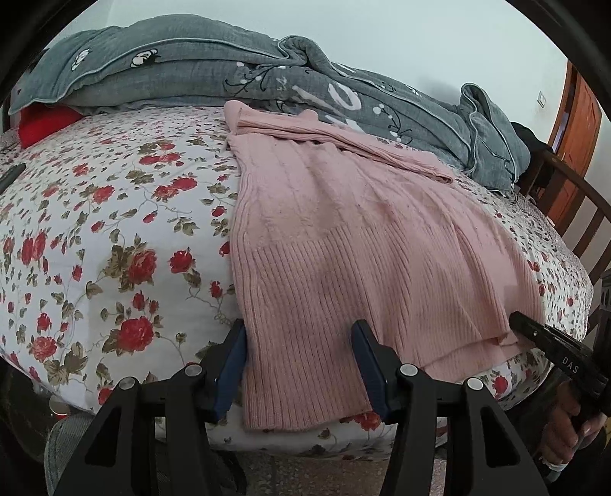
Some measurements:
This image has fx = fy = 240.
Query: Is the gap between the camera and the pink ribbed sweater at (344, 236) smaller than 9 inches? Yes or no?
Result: yes
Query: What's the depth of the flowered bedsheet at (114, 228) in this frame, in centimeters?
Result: approximately 11.3 centimeters
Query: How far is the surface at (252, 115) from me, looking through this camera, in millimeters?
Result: approximately 290 millimeters
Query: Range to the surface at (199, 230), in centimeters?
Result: approximately 13.0 centimeters
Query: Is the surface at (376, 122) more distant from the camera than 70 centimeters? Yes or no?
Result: no
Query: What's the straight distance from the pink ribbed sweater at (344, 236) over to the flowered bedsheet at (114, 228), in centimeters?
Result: approximately 14.6 centimeters
